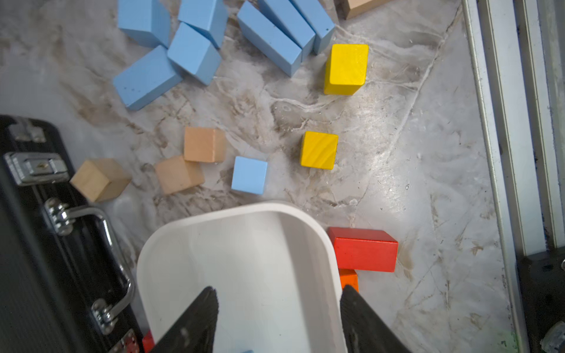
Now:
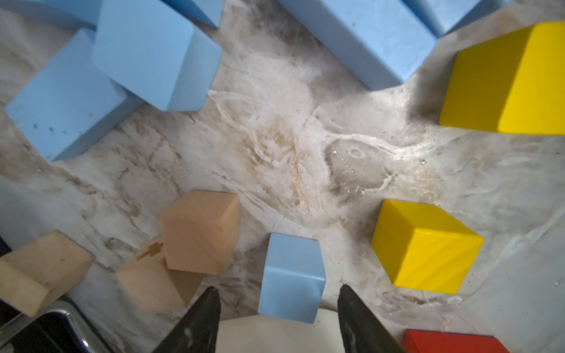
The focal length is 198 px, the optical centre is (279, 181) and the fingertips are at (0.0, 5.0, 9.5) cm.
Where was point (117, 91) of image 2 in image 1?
[171, 71]
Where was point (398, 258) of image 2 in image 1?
[303, 151]
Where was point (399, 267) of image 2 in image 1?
[302, 152]
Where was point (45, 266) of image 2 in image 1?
[107, 171]
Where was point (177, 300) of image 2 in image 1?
[187, 182]
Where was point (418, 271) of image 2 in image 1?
[311, 155]
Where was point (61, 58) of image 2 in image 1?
[145, 57]
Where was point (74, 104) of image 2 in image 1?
[148, 77]
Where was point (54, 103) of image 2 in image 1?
[137, 77]
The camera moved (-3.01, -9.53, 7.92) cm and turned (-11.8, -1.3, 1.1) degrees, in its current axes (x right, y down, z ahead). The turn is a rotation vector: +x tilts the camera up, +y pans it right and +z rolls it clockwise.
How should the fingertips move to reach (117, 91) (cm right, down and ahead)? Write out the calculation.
In image 1: (171, 71)
Lens distortion: small, but non-square pixels can throw off triangulation
Depth ≈ 8.9 cm
Right of the camera ≈ -7.2 cm
Down from the camera ≈ -3.8 cm
Offset = (right, down, depth) - fingertips = (-7.2, -3.8, 8.9) - (0.0, 5.0, 9.5) = (-7.2, -8.8, -0.6) cm
Between the fingers? no
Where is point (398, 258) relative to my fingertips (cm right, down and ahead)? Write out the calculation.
In image 1: (303, 151)
Lens distortion: small
Without the rotation = (303, 151) rotated by (11.8, 1.3, -1.1) degrees = (308, 107)
Disparity in y = 107 - 258 = -151 px
Pixels from centre = 107 - 181 = -74 px
Depth = (focal length · move down - pixels from centre · move ahead) / disparity = (198 · (-9.53) - (-74) · 7.92) / (-151) = (-1886.94 - (-586.08)) / (-151) = -1300.86 / (-151) = 8.6 cm
Right of the camera ≈ 5.2 cm
Down from the camera ≈ 3.1 cm
Offset = (right, down, depth) - fingertips = (5.2, 3.1, 8.6) - (0.0, 5.0, 9.5) = (5.2, -1.9, -0.9) cm
Between the fingers? no
